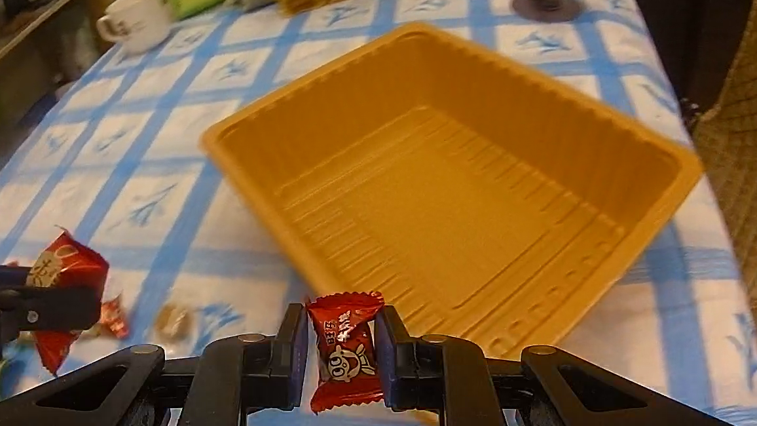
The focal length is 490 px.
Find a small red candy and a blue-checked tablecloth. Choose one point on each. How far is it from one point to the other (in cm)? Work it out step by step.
Small red candy: at (346, 349), depth ≈ 12.7 cm
Blue-checked tablecloth: at (159, 139), depth ≈ 49.2 cm
Difference in the image plane ≈ 21.7 cm
Depth difference = 49.2 - 12.7 = 36.5 cm
Straight-line distance = sqrt(difference in the image plane^2 + depth difference^2) = sqrt(21.7^2 + 36.5^2) = 42.5 cm
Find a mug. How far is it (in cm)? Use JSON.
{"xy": [136, 18], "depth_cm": 64.3}
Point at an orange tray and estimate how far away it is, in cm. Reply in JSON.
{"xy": [480, 166], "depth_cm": 35.5}
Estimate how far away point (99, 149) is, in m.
0.515
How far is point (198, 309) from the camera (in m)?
0.324
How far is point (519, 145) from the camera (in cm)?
34.4
